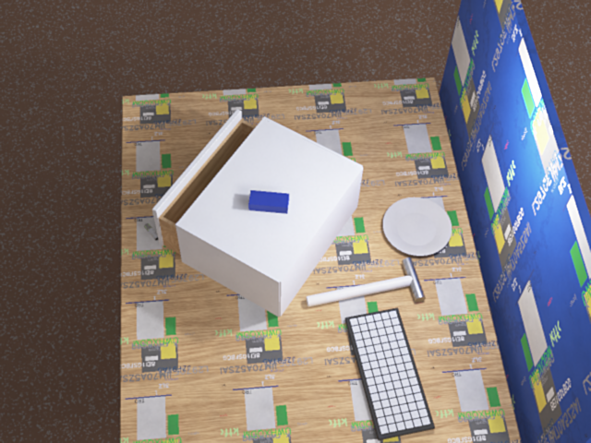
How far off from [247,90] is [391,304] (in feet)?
2.472

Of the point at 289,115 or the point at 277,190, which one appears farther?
the point at 289,115

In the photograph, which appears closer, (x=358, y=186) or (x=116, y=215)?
(x=358, y=186)

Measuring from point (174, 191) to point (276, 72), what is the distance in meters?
1.383

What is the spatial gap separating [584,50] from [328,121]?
4.983 feet

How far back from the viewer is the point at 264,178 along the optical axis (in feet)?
6.970

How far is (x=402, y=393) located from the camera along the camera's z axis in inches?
79.05

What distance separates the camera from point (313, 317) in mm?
2122

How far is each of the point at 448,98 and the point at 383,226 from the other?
492mm

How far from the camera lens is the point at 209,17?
353.4 cm

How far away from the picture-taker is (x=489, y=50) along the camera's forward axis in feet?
6.854

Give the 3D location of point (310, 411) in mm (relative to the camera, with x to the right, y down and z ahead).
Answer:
(34, 423, 1999)

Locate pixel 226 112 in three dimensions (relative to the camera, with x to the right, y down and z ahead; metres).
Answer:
(-0.188, -0.299, 2.449)

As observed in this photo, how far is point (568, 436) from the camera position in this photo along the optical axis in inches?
69.16

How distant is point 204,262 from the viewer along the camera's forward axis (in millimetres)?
2122

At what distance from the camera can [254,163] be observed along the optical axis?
2.147 meters
